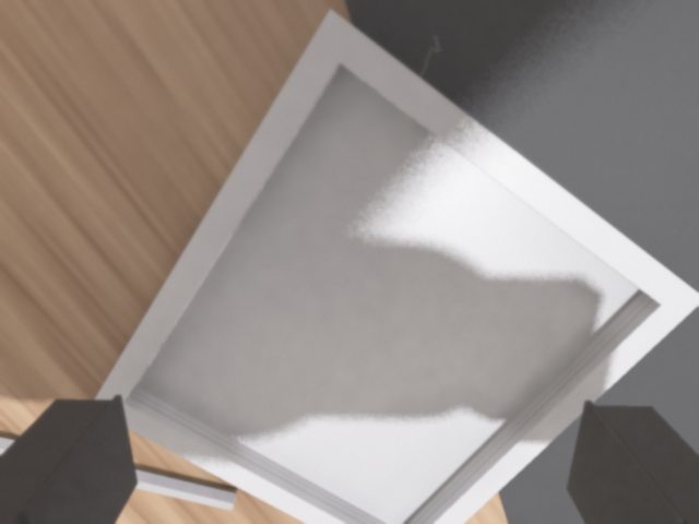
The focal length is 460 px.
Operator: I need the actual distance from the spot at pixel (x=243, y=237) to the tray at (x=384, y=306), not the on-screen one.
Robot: I'd say 3.7 centimetres.
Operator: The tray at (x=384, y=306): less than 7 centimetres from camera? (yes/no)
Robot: no
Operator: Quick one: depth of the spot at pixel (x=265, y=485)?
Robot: Around 12.0 centimetres.
